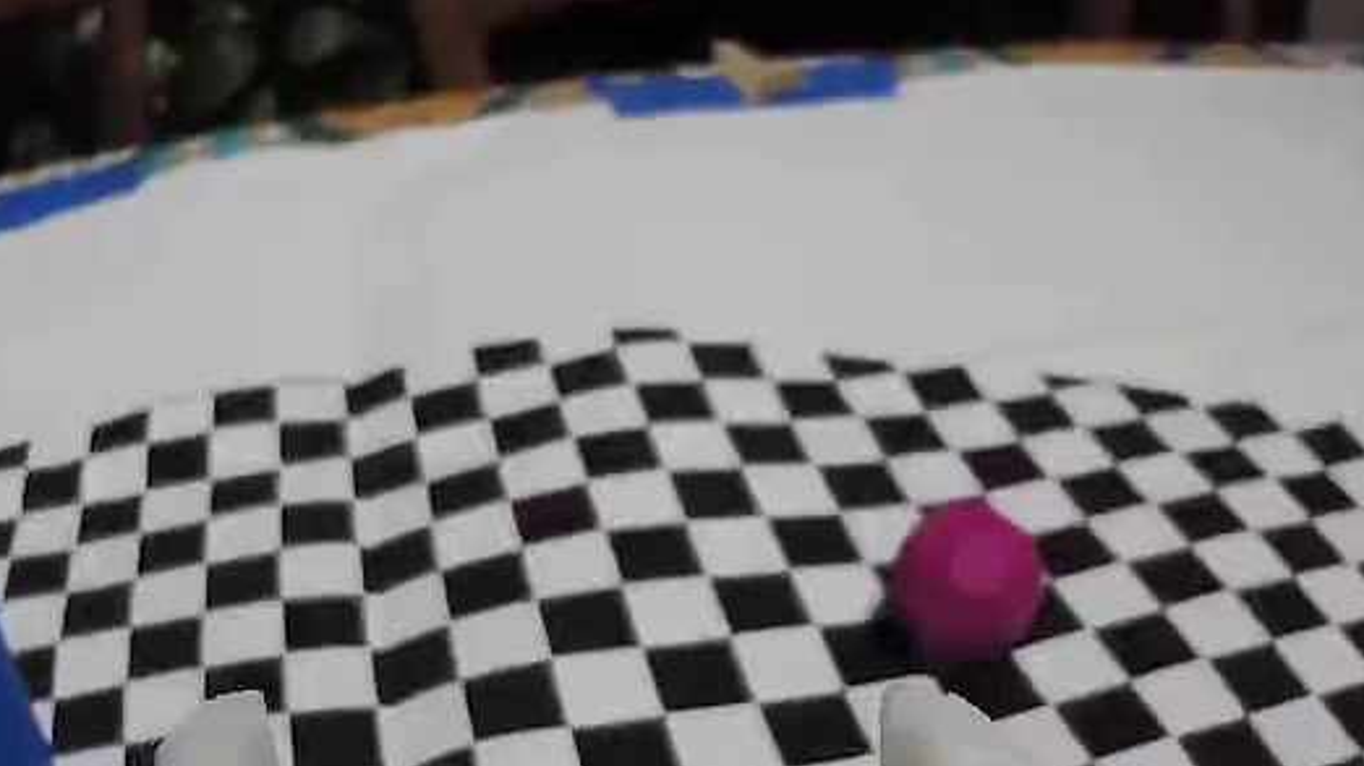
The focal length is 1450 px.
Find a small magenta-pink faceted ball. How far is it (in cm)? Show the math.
Pixel: (965, 573)
Edge pixels: (925, 649), (1010, 521)
Apparent size = sqrt((1010 - 925)^2 + (649 - 521)^2) = 154 px
True size: about 3.3 cm
Distance = focal length * true size / apparent size = 1450 * 3.3 / 154 = 31.1 cm
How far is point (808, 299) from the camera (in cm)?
45.0
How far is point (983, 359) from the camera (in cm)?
42.5
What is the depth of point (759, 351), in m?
0.419
